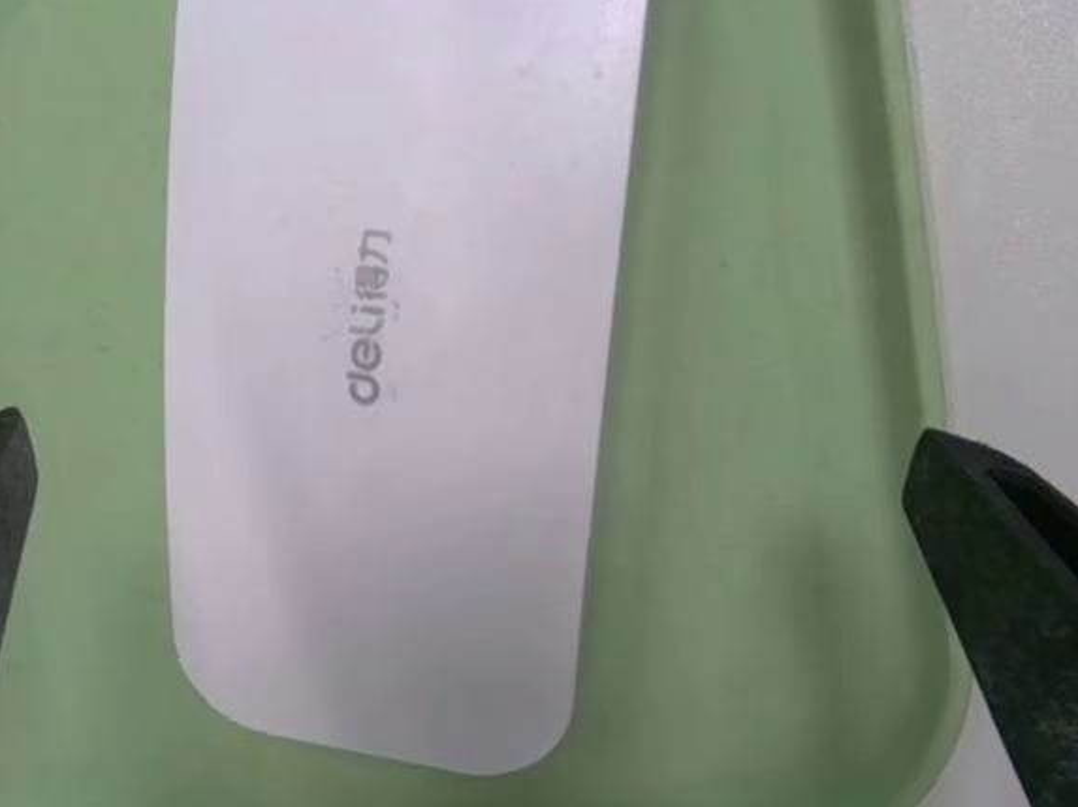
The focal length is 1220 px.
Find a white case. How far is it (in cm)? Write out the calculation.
Pixel: (397, 305)
Opposite edges: (165, 254), (614, 302)
Size in pixels = √((614 - 165)² + (302 - 254)²) = 452 px
Physical size ≈ 6.0 cm
Distance = focal length · physical size / size in pixels = 1220 · 6.0 / 452 = 16.2 cm
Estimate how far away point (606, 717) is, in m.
0.193
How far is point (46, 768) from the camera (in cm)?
22.8
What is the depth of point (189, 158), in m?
0.159
